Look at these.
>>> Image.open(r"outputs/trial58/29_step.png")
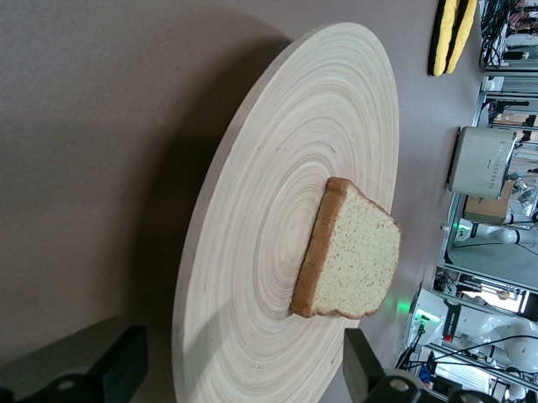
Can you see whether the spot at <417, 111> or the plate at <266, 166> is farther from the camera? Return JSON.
{"answer": "spot at <417, 111>"}
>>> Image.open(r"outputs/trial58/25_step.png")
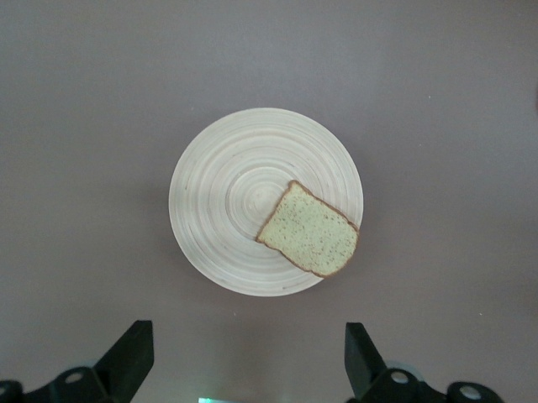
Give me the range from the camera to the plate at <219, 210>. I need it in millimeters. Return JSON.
{"answer_mm": 528}
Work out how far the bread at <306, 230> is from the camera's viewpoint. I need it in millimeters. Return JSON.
{"answer_mm": 510}
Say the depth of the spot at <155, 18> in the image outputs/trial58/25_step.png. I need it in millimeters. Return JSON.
{"answer_mm": 473}
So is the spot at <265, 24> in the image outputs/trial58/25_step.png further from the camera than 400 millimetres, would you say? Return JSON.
{"answer": true}
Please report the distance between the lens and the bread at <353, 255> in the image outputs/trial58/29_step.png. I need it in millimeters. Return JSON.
{"answer_mm": 303}
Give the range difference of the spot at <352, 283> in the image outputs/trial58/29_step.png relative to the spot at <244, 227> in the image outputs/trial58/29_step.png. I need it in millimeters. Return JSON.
{"answer_mm": 119}
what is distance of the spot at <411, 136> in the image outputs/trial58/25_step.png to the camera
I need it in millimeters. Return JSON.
{"answer_mm": 525}
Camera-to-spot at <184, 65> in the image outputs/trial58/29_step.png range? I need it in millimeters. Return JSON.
{"answer_mm": 157}
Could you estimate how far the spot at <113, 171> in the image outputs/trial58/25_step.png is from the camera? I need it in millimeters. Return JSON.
{"answer_mm": 520}
